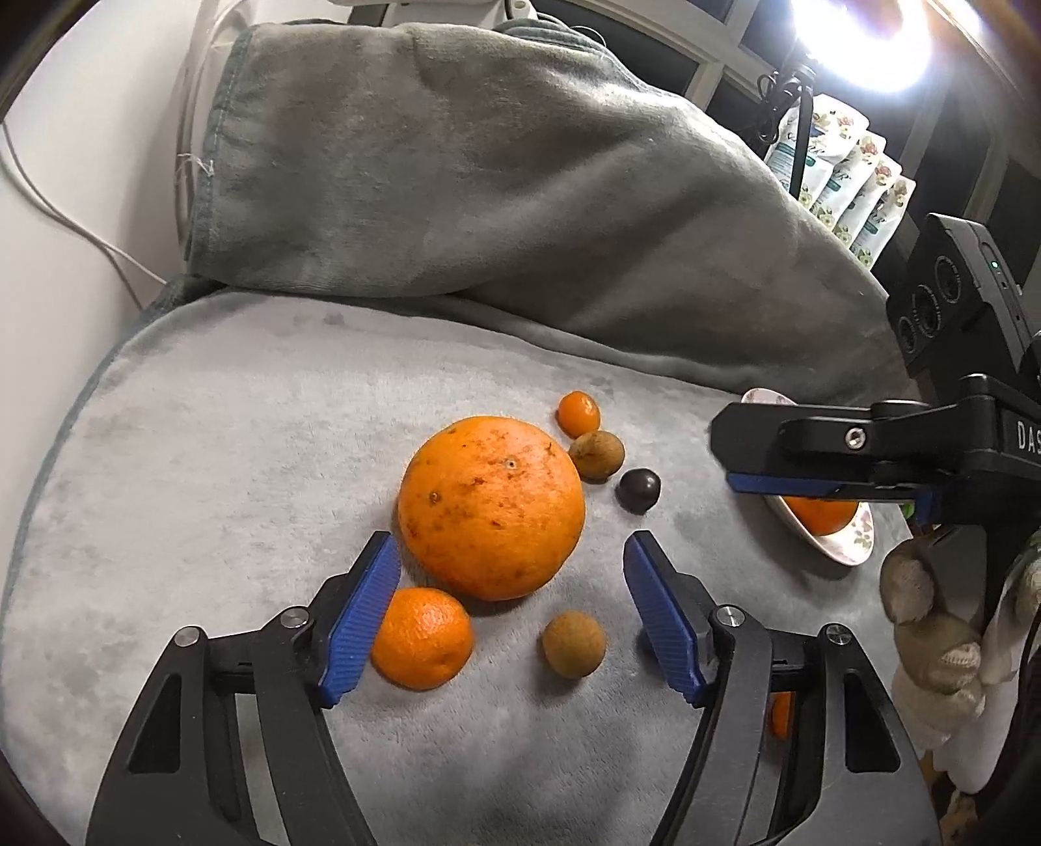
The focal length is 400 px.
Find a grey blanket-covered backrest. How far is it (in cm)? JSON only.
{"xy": [583, 213], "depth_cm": 21.6}
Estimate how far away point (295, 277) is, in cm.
22.7
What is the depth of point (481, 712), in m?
0.120
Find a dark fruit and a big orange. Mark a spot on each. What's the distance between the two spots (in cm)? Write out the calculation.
Dark fruit: pixel (637, 492), depth ≈ 20.4 cm
Big orange: pixel (489, 500), depth ≈ 13.1 cm
Difference in the image plane ≈ 7.5 cm
Depth difference = 20.4 - 13.1 = 7.3 cm
Distance = √(difference in the image plane² + depth difference²) = √(7.5² + 7.3²) = 10.5 cm
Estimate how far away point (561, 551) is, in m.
0.141
